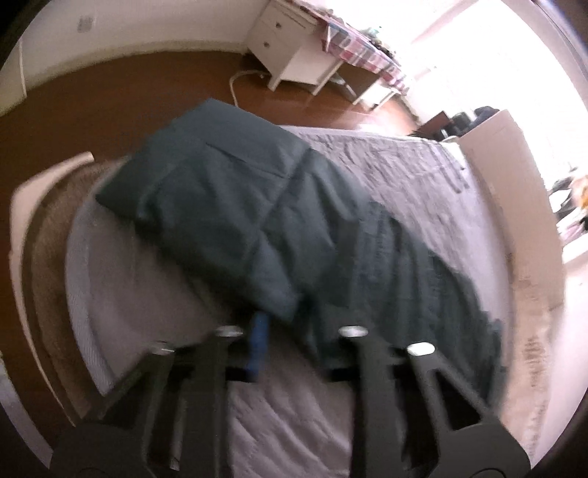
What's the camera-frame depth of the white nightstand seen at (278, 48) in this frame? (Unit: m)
Approx. 0.851 metres
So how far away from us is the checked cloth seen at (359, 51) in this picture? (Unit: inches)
Approx. 33.4 inches
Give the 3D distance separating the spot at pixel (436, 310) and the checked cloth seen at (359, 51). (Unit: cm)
Approx. 126.1 centimetres
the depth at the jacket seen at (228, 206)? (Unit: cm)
Approx. 10.9 centimetres
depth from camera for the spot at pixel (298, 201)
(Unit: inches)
Approx. 5.2 inches
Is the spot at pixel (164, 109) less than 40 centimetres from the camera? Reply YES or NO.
NO
